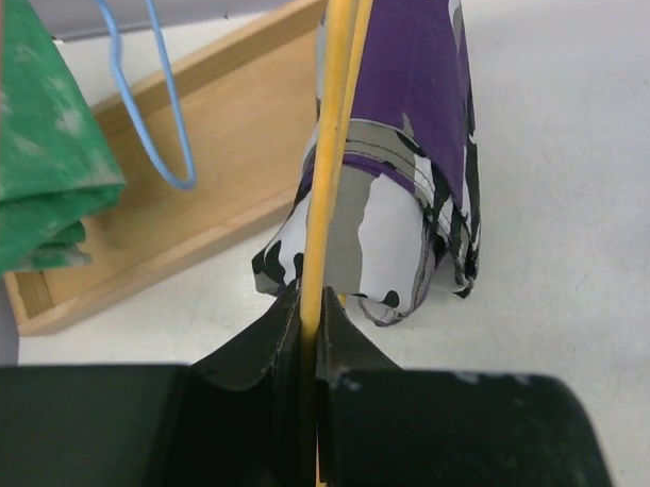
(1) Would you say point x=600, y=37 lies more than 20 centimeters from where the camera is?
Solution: yes
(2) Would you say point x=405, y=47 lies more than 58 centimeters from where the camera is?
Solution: no
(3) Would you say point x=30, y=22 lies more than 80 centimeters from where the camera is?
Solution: no
